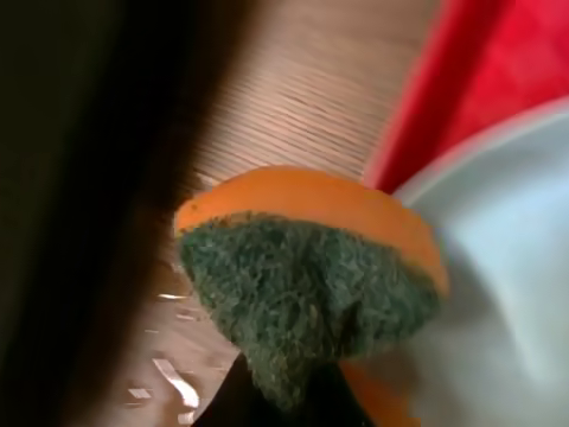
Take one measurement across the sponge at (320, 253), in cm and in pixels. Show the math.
Actual span ≈ 4.4 cm
Opposite edges: (215, 324), (397, 203)
Apparent span = sqrt((397 - 215)^2 + (324 - 203)^2) = 219 px
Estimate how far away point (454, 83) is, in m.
0.114
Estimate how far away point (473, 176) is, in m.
0.102
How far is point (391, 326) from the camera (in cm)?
7.5
